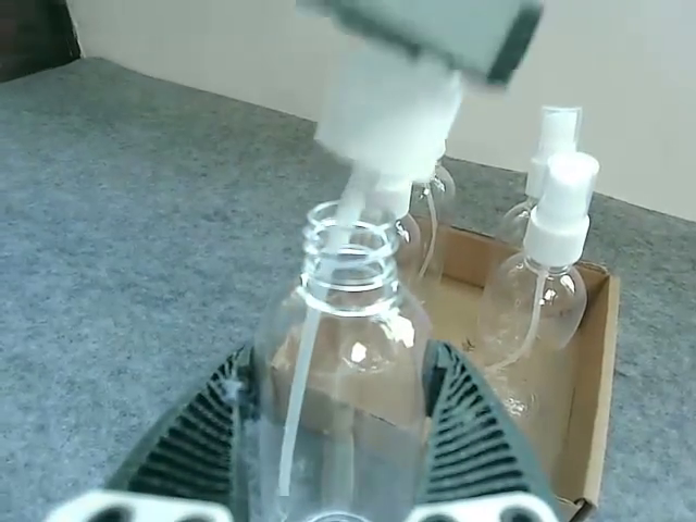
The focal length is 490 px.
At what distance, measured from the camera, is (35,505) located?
22.2 cm

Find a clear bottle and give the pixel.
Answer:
[338, 371]

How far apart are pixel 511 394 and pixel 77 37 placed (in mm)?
715

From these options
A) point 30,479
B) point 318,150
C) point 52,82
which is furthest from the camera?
point 52,82

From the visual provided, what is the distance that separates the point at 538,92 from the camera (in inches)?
17.02

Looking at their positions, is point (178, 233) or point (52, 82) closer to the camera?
point (178, 233)

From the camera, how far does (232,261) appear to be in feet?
1.180

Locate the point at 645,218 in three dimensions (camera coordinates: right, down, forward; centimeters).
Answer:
(24.6, -3.8, 42.5)

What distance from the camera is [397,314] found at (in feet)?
0.335

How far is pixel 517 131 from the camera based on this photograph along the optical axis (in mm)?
459

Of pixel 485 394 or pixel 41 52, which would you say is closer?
pixel 485 394

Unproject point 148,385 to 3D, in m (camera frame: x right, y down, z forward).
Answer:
(-0.118, 0.069, 0.274)

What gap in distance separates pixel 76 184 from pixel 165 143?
9.9cm

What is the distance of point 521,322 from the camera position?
231 mm

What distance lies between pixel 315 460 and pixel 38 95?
63.9 centimetres

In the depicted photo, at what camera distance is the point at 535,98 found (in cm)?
43.7

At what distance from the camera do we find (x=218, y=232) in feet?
1.265

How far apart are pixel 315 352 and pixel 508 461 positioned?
4.2 centimetres
